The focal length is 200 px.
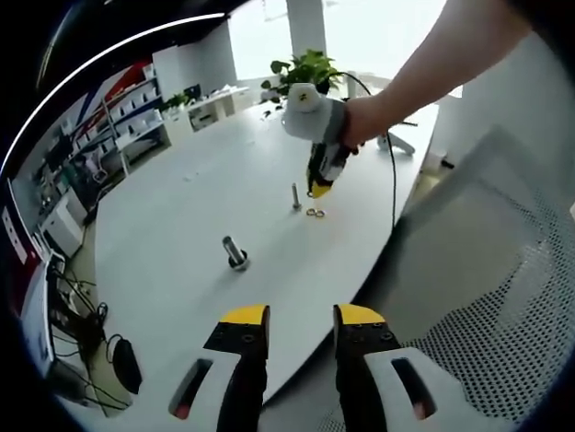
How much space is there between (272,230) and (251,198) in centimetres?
12.0

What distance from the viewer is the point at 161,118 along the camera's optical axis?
237.5cm

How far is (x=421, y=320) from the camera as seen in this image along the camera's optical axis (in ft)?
0.58

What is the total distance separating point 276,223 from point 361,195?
194 mm

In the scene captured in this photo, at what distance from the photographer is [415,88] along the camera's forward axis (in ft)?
0.52

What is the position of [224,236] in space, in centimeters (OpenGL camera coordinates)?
(-12.9, -4.0, -37.8)

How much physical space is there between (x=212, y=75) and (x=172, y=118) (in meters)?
2.47

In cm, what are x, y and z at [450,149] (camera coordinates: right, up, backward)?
(183.6, 77.3, -154.2)

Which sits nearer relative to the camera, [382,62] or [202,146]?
[202,146]

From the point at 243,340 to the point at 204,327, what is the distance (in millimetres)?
237

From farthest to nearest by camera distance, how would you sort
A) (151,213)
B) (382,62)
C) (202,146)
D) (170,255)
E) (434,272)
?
1. (382,62)
2. (202,146)
3. (151,213)
4. (170,255)
5. (434,272)

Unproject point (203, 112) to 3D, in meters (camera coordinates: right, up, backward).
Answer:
(-2.098, 2.534, -4.010)

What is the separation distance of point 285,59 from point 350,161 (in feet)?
10.26

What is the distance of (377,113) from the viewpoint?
20.4cm

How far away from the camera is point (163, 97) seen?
3.52 m

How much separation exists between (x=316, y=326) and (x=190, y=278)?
23.4 cm

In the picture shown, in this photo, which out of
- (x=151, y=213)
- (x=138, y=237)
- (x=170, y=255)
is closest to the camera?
(x=170, y=255)

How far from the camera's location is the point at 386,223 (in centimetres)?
33.9

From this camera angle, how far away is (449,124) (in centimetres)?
139.5

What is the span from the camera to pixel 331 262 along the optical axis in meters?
0.30

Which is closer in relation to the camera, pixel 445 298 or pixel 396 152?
pixel 445 298

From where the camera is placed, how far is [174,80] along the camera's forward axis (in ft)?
11.37

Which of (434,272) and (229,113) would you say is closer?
(434,272)
